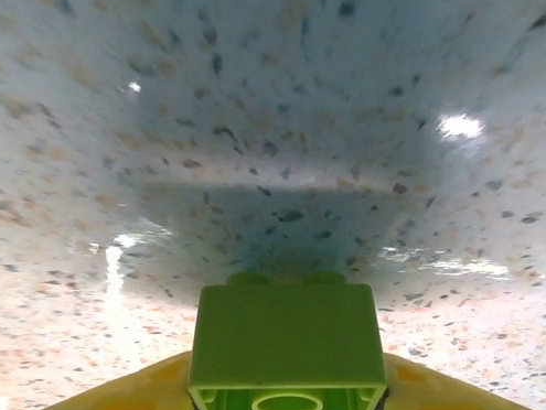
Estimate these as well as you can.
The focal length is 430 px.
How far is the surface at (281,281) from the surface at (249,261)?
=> Roughly 9mm.
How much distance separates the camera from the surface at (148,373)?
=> Roughly 77mm.
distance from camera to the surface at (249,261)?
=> Roughly 90mm.
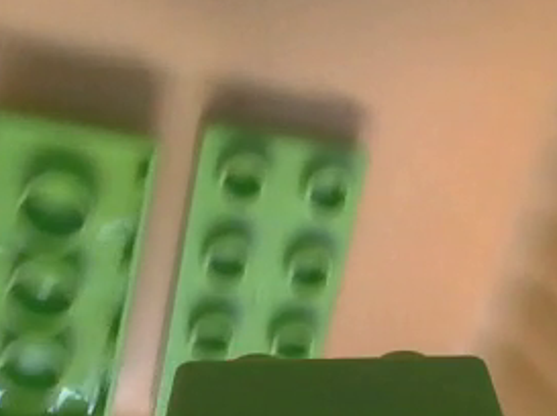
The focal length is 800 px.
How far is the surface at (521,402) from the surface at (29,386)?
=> Roughly 103mm.
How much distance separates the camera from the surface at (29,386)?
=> Roughly 154mm.
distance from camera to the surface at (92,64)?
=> Roughly 145mm.
